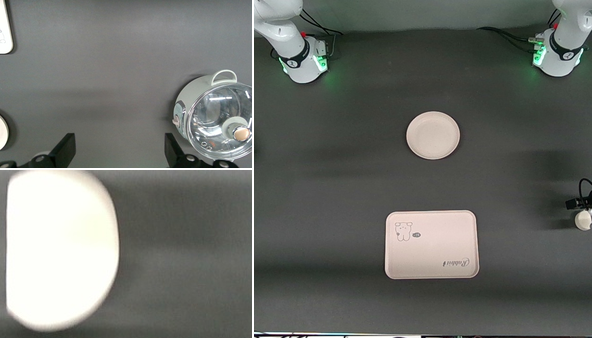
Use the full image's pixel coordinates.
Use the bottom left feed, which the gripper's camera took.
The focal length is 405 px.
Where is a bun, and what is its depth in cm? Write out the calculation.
Position in the image: (62, 245)
Endpoints: (7, 245), (119, 247)
Size in pixels = √((119 − 7)² + (247 − 245)²) = 112 px
Physical size ≈ 4.3 cm
Depth = focal length × physical size / size in pixels = 405 × 4.3 / 112 = 15.5 cm
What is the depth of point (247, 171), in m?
0.173
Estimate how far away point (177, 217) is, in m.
0.178
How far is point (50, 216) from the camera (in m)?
0.151
